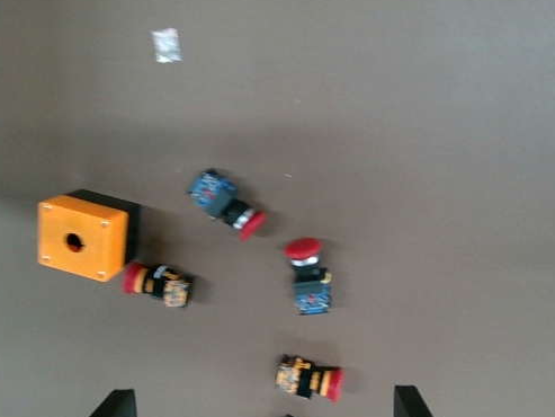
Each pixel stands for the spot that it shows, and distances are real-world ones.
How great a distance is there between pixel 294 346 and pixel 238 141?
246 mm

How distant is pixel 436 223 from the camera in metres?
0.437

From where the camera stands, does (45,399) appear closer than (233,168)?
No

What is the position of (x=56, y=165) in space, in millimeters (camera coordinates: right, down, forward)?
(-250, -49, 506)

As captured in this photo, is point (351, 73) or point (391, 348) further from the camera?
point (391, 348)

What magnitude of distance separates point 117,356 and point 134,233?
0.183 metres

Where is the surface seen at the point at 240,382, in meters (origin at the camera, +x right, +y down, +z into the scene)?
(-0.047, 0.219, 0.540)

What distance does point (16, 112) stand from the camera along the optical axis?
0.498 m

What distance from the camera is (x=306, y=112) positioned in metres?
0.433

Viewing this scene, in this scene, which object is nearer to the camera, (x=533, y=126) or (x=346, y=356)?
(x=533, y=126)

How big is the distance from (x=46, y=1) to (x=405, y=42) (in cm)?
35.7

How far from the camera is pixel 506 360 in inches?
18.17

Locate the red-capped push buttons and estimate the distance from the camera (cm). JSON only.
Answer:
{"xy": [313, 277], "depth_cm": 45.5}

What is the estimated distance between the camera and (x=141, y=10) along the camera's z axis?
439 mm

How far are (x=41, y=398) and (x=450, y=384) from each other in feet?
1.825

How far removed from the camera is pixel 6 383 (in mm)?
621

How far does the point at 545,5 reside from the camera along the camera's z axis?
36.8 centimetres

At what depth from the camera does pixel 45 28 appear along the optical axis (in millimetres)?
464
